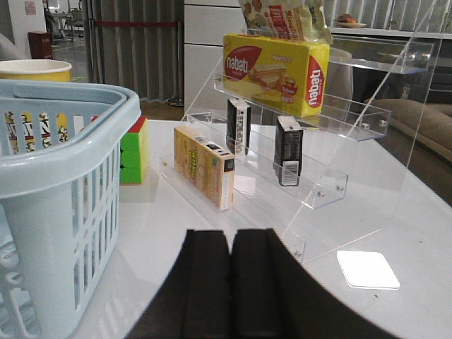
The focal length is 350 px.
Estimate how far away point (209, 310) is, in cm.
7.9
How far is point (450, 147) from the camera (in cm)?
111.4
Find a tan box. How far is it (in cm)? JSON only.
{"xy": [203, 162], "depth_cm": 51.6}
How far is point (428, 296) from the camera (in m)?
0.378
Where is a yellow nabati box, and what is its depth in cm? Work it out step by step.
Location: (280, 73)
Edges: (269, 106), (277, 39)
Size in the image = sqrt((277 - 269)^2 + (106 - 39)^2) = 67 px
Physical size: about 9.2 cm
Distance from the camera = focal length * physical size / size in the image = 350 * 9.2 / 67 = 48.1 cm
